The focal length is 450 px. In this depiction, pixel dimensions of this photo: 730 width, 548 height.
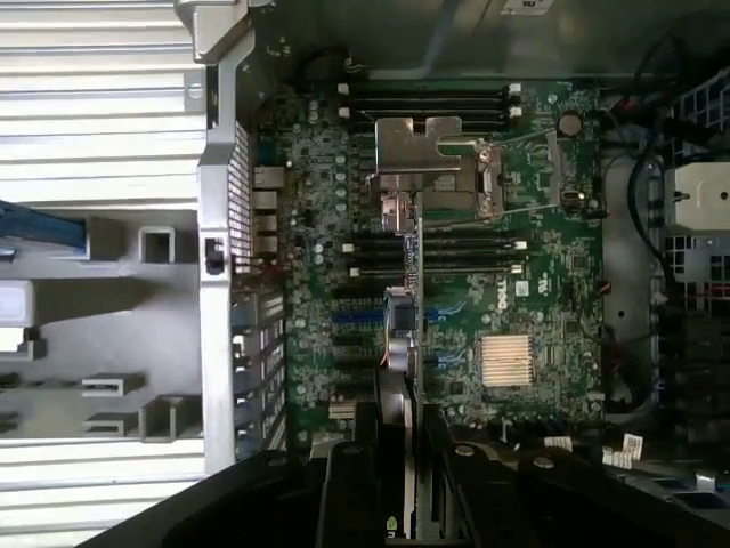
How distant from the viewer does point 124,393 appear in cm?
37.9

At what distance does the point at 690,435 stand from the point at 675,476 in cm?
3.4

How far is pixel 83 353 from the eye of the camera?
40.0 centimetres

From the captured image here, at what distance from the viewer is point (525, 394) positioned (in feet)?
1.30

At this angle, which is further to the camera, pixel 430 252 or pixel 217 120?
pixel 430 252

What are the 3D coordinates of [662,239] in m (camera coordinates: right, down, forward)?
(0.271, -0.036, 0.405)

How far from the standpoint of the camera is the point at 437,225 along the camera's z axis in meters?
0.39

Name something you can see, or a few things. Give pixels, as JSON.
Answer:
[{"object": "gpu", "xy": [412, 285]}]

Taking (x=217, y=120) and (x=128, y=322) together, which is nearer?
(x=217, y=120)

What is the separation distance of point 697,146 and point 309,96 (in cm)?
32.1

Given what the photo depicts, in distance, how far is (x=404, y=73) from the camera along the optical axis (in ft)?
1.26

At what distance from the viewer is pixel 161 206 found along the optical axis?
40.7 cm

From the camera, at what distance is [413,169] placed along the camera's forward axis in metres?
0.13

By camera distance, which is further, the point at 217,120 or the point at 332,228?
the point at 332,228

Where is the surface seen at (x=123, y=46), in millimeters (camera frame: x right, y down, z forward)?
(-220, -213, 406)

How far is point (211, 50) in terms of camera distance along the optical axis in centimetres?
24.6

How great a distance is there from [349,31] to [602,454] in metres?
0.37

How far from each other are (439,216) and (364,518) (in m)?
0.34
